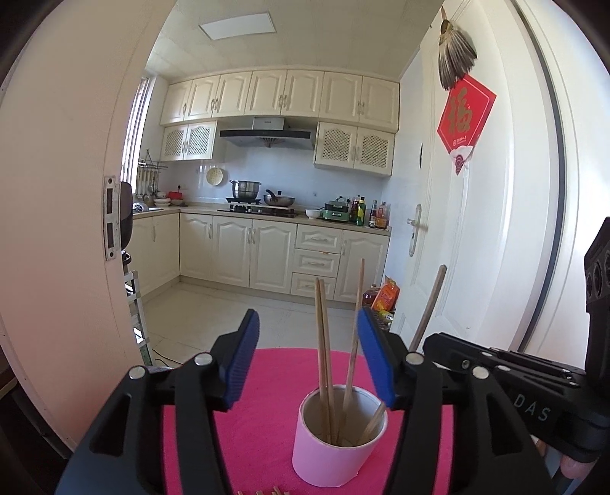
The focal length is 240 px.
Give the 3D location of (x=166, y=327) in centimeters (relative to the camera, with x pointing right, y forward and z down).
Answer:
(-106.1, 148.9, 54.6)

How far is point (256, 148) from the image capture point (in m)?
2.391

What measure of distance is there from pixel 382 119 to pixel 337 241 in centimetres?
128.0

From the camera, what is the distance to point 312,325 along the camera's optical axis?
1867mm

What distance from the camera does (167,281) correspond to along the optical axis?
6.722ft

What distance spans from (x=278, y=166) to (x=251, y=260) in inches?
41.73

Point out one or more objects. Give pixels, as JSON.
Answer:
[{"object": "paper cup", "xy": [328, 457]}]

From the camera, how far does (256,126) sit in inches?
80.89

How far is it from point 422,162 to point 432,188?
21.4cm

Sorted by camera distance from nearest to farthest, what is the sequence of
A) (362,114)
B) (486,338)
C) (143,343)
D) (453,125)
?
(486,338) → (453,125) → (143,343) → (362,114)

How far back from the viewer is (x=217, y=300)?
6.744ft

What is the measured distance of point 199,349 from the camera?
136.2 centimetres

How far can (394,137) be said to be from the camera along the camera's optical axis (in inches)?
79.24

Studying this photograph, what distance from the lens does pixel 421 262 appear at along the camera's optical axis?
0.940m

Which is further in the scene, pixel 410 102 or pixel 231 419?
pixel 410 102

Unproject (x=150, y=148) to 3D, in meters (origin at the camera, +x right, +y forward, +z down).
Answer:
(-1.788, 2.037, -1.220)

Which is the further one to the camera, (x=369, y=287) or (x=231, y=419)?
(x=369, y=287)

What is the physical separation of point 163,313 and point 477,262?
2.074 m
